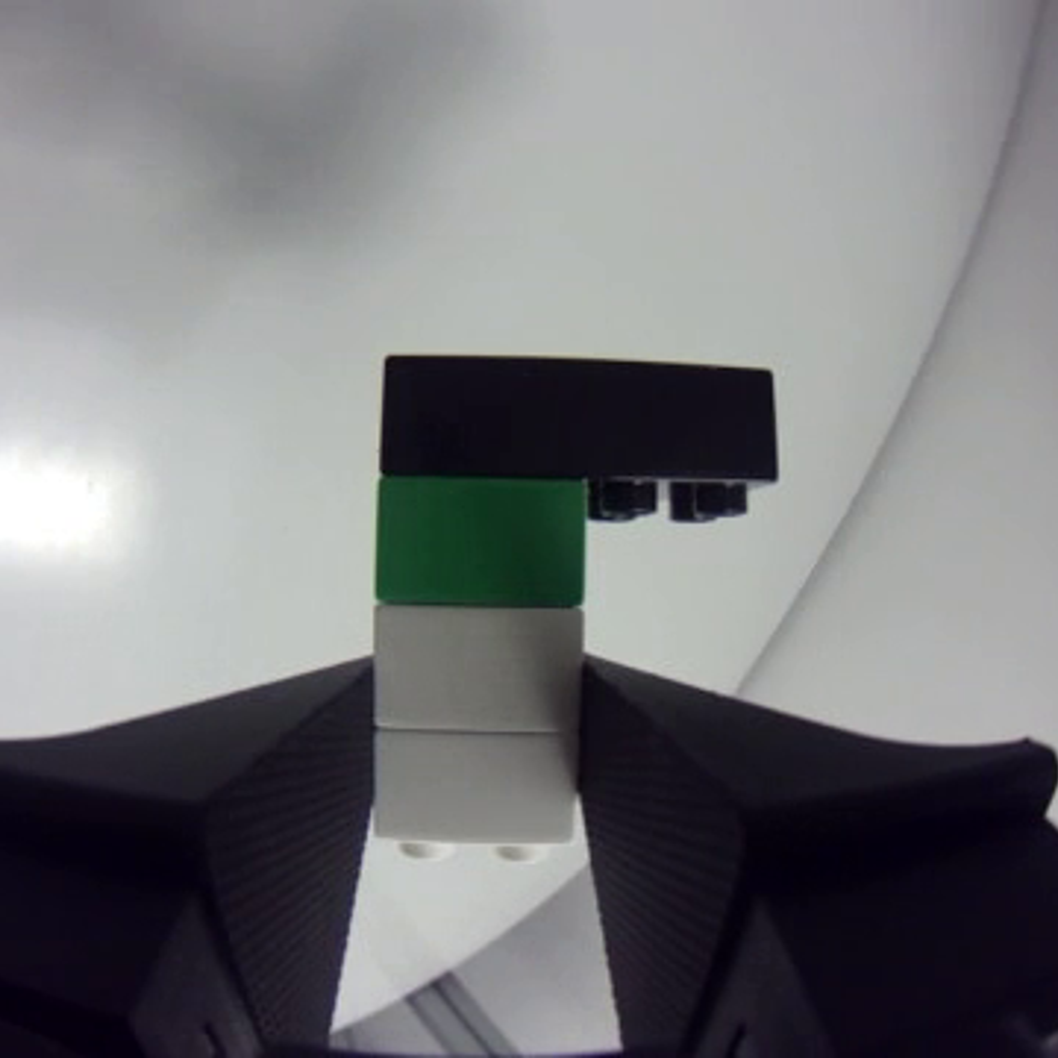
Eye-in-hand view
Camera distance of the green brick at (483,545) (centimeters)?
Its depth is about 10.3 centimeters.
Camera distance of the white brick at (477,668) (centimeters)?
Its depth is about 10.1 centimeters.
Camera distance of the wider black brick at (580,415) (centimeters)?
Its depth is about 10.3 centimeters.
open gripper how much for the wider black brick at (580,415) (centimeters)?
It measures about 1.8 centimeters.
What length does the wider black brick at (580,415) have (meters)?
0.064 meters or so.
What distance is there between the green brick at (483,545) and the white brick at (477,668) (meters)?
It comes to 0.019 meters.
